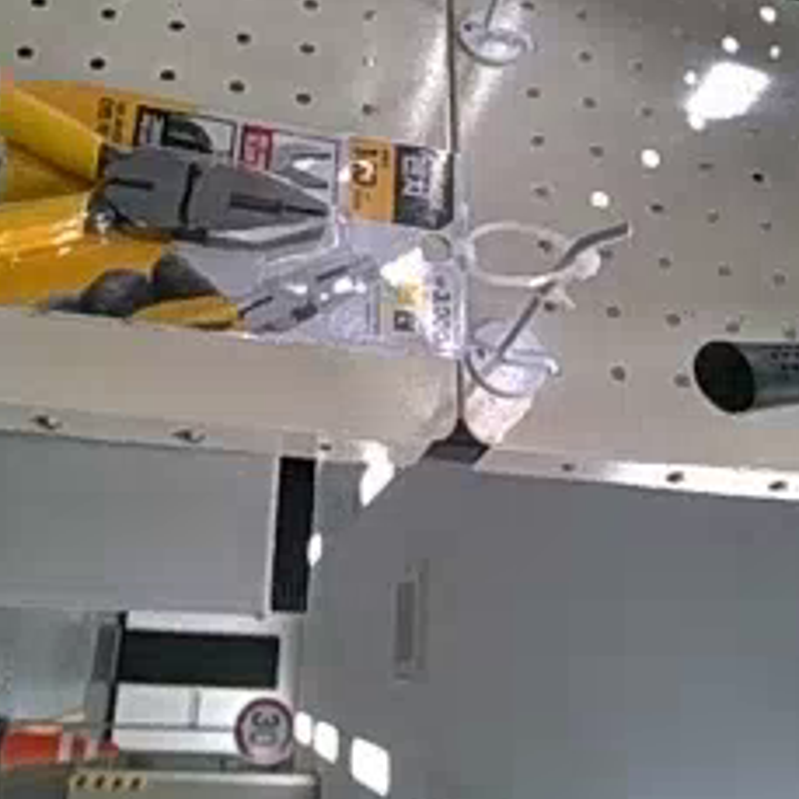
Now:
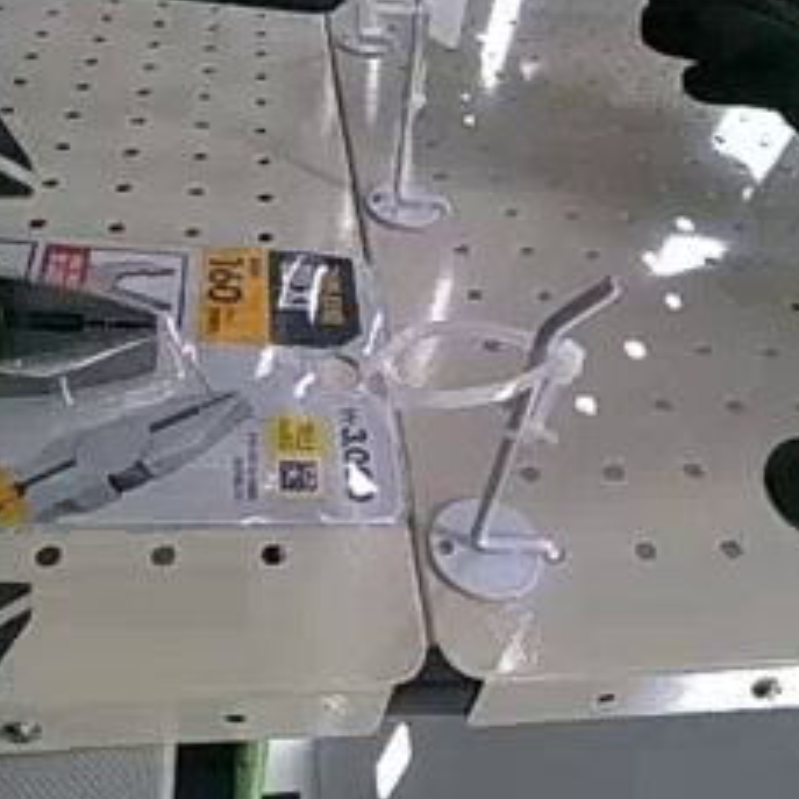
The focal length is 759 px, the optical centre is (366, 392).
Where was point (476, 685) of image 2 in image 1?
[483, 448]
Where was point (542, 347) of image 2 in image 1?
[573, 255]
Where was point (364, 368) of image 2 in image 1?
[454, 248]
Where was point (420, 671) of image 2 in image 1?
[450, 434]
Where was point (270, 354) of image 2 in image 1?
[393, 230]
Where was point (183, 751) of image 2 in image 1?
[285, 461]
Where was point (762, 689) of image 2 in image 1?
[672, 477]
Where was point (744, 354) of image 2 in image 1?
[747, 225]
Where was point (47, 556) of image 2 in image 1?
hidden
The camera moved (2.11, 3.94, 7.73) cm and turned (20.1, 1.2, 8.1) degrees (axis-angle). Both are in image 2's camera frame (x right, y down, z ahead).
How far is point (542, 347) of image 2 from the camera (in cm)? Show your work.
Match in image 1: (573, 255)
Lens distortion: small
Without the rotation = (573, 255) rotated by (-20.1, -1.2, -8.1) degrees = (552, 497)
Parallax in y = 497 − 347 = 150 px
Pixels from centre = 497 − 392 = 105 px
Depth = (focal length × move down − pixels from centre × move ahead) ÷ parallax = (759 × 3.94 − 105 × 7.73) ÷ 150 = (2990.46 − 811.65) ÷ 150 = 2178.81 ÷ 150 = 14.5 cm
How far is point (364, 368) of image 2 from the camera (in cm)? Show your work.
Match in image 1: (454, 248)
Lens distortion: small
Without the rotation = (454, 248) rotated by (-20.1, -1.2, -8.1) degrees = (435, 506)
Parallax in y = 506 − 368 = 138 px
Pixels from centre = 506 − 392 = 114 px
Depth = (focal length × move down − pixels from centre × move ahead) ÷ parallax = (759 × 3.94 − 114 × 7.73) ÷ 138 = (2990.46 − 881.22) ÷ 138 = 2109.24 ÷ 138 = 15.3 cm
